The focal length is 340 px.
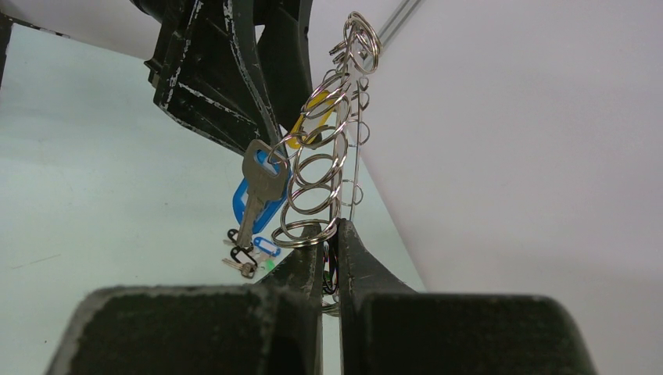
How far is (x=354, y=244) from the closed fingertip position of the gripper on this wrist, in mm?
40

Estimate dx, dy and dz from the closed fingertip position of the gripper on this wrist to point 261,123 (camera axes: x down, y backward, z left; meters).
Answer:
(-0.055, -0.048, 0.042)

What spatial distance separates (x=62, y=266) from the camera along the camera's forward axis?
381 millimetres

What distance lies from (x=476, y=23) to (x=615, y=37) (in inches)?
9.85

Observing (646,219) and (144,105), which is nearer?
(646,219)

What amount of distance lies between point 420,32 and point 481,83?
0.222 meters

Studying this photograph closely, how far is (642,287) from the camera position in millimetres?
478

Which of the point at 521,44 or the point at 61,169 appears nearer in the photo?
the point at 61,169

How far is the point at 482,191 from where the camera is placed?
664mm

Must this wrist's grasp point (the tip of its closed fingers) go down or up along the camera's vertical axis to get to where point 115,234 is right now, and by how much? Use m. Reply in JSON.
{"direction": "down", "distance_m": 0.043}

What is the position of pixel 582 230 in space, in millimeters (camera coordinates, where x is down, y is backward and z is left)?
(67, -535, -400)

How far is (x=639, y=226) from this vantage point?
484 millimetres

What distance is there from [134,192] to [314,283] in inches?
19.34

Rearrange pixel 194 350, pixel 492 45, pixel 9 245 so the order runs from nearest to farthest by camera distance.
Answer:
pixel 194 350, pixel 9 245, pixel 492 45

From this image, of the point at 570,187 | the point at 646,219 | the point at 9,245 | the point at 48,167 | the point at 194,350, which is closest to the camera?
the point at 194,350

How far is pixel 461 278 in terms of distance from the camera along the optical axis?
68.2 cm

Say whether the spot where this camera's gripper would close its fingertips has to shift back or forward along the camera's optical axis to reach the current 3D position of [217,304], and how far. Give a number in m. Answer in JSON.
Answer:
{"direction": "back", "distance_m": 0.116}

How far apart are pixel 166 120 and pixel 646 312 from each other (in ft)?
2.655

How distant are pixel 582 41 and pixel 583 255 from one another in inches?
13.84

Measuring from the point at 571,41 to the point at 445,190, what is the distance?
1.118 feet

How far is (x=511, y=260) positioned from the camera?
61.3 centimetres

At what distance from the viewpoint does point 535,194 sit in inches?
23.26

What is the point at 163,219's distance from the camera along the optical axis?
0.484m

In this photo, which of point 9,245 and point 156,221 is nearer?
point 9,245

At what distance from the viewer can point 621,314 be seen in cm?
49.3

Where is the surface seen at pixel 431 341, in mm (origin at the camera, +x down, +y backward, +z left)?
(15, -32, -9)

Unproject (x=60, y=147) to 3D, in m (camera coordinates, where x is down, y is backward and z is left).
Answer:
(-0.058, -0.461, 0.379)
